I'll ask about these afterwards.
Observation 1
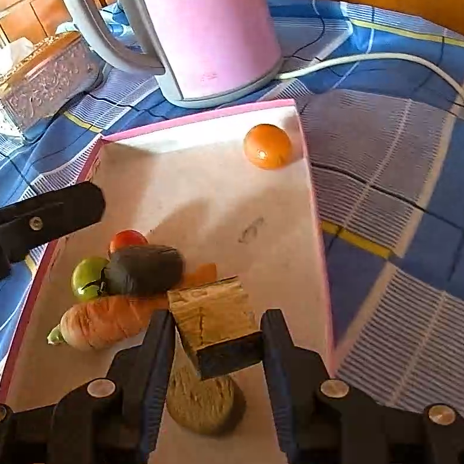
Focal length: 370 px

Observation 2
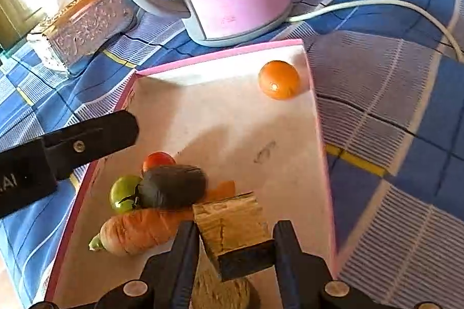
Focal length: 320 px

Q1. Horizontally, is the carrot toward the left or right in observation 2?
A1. left

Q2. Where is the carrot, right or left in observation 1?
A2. left

